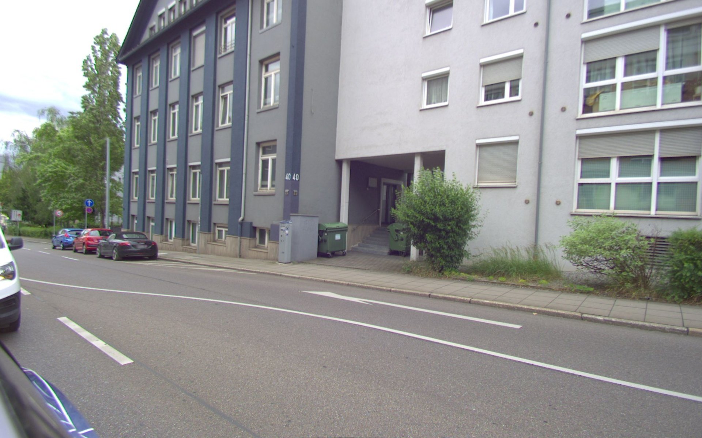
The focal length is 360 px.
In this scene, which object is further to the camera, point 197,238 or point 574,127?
point 197,238

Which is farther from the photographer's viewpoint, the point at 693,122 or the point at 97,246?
the point at 97,246

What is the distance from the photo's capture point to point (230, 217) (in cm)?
1791

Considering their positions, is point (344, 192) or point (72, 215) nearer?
point (344, 192)

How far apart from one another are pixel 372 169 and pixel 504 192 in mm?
8418

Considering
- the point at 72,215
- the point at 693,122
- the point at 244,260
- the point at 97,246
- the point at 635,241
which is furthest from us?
the point at 72,215

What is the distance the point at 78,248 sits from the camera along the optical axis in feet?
70.8

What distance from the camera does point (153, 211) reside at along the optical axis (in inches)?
961

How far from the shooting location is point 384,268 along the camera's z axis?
1262 centimetres

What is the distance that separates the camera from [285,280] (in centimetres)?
1114

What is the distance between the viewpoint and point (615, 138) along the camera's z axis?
33.4ft

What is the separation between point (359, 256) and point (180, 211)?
38.8 ft

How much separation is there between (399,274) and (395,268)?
1.52 m

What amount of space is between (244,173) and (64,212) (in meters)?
33.9

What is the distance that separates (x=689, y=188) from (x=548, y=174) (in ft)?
10.5

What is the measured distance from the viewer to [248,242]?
1684 cm

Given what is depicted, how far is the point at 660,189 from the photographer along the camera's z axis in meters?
9.59

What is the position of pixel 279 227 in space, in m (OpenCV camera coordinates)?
(-2.80, 0.41, 15.42)

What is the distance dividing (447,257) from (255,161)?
1021cm

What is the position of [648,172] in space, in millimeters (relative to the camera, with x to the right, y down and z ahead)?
(8136, -1185, 9804)

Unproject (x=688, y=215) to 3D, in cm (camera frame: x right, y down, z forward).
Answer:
(848, -5, 902)

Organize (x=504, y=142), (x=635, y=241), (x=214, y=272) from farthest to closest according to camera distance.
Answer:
(x=214, y=272)
(x=504, y=142)
(x=635, y=241)

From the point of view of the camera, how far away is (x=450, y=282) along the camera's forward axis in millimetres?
9827
